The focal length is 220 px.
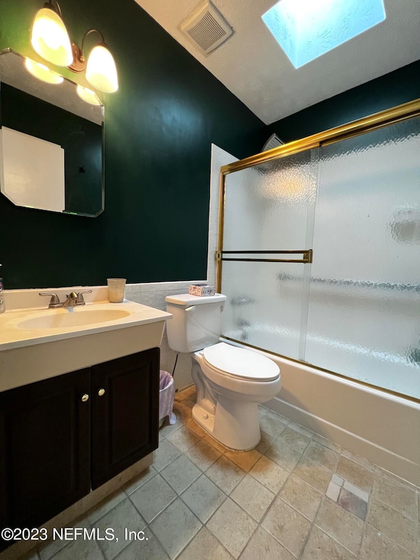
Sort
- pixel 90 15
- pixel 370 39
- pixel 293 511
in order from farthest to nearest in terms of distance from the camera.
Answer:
pixel 370 39 → pixel 90 15 → pixel 293 511

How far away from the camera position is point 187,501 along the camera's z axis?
91cm

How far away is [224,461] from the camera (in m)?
1.11

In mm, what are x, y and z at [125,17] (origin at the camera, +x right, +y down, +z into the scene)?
(-463, -1429, 1184)

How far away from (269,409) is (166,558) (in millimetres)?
988

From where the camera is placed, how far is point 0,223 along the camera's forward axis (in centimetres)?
90

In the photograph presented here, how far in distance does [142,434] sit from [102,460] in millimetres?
165

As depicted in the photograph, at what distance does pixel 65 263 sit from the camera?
1071 millimetres

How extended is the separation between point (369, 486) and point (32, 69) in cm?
240

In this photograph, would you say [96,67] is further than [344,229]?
No

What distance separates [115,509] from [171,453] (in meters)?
0.32

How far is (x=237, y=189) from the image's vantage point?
1900 millimetres

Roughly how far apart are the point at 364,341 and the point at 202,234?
4.52 feet

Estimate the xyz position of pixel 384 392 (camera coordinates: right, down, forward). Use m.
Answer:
(0.94, 0.61, 1.17)

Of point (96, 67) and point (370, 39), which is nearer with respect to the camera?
point (96, 67)

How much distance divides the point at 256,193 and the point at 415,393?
5.46ft

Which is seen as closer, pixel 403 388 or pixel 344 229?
pixel 403 388

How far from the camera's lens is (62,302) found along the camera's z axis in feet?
3.40

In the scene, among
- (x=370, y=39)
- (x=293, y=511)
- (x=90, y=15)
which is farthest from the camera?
(x=370, y=39)

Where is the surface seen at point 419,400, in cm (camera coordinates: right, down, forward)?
(105, 61, 109)

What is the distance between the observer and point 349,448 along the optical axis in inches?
48.1

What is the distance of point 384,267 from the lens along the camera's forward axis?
1.39 metres

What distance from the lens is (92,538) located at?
0.78 metres
